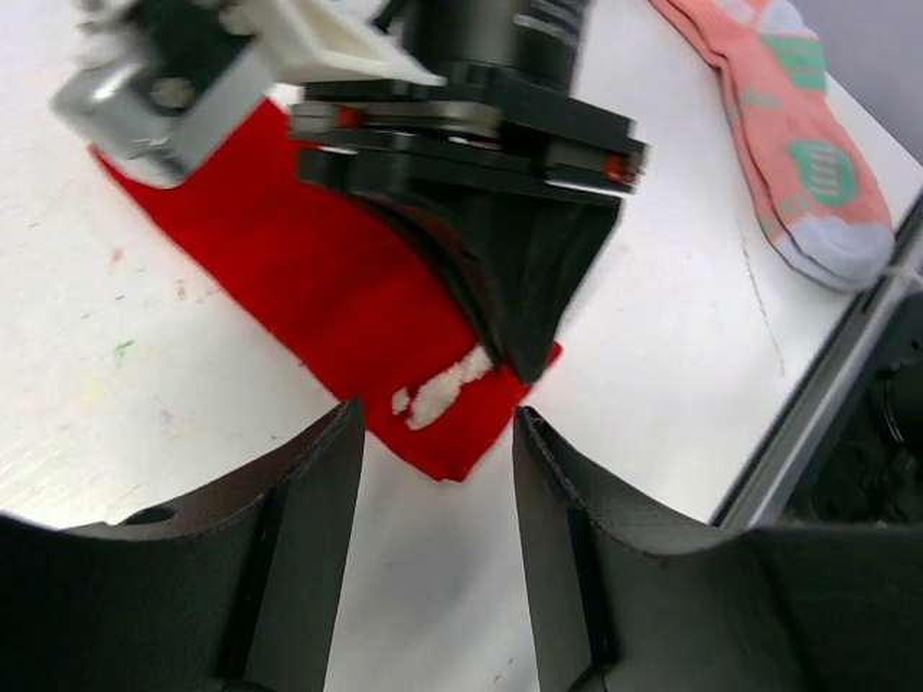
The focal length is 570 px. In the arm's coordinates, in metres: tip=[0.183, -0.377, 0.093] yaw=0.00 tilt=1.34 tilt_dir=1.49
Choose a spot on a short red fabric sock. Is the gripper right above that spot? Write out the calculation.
Short red fabric sock: pixel (319, 270)
Where the gripper would land: (375, 479)
Offset right in the image ≈ -0.032 m
Offset up in the image ≈ 0.081 m
Image right, in the arm's axes = (cos(yaw), sin(yaw)) = (cos(0.00), sin(0.00)) = (1.000, 0.000)
Image up, in the arm's axes = (-sin(yaw), cos(yaw)) = (0.000, 1.000)
Move = offset right · image right + offset up · image up = -0.032 · (1.000, 0.000) + 0.081 · (0.000, 1.000) = (-0.032, 0.081) m
Goal = tip + move = (0.183, -0.377) + (-0.032, 0.081) = (0.151, -0.296) m
Distance to move = √((-0.032)² + 0.081²) = 0.087 m
Lined up (within 0.02 m)? 0.087 ≥ 0.02, so no
